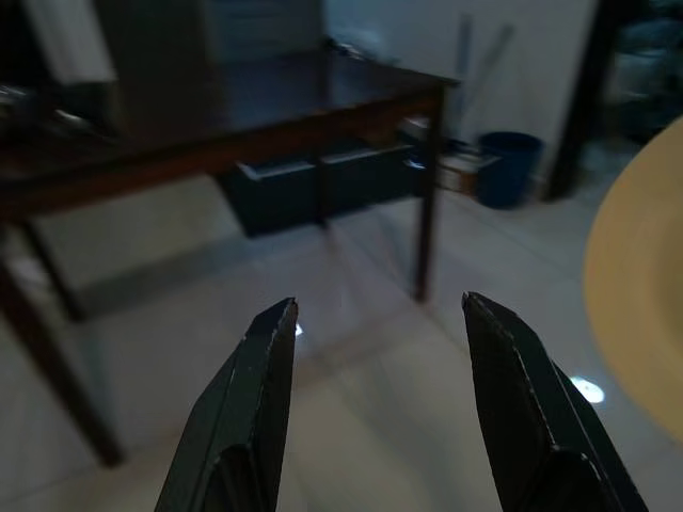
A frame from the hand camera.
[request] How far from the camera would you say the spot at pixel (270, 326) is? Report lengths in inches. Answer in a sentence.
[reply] The estimated depth of the spot at pixel (270, 326) from the camera is 3.5 in.
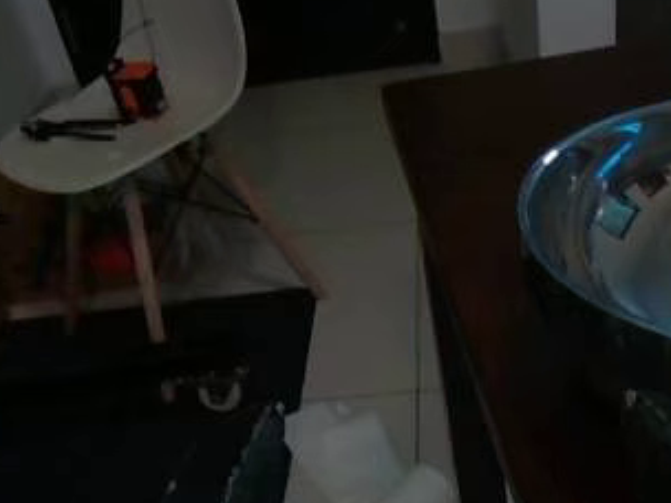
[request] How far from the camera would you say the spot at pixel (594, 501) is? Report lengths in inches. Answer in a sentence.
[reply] The estimated depth of the spot at pixel (594, 501) from the camera is 11.4 in.
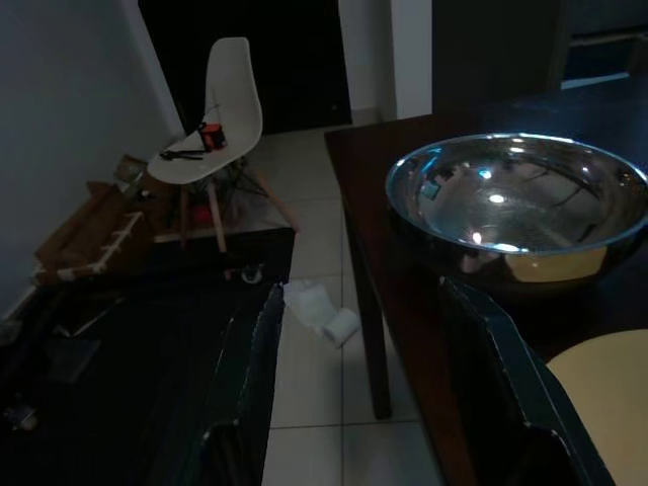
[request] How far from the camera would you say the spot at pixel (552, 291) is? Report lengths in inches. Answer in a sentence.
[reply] The estimated depth of the spot at pixel (552, 291) from the camera is 10.0 in.
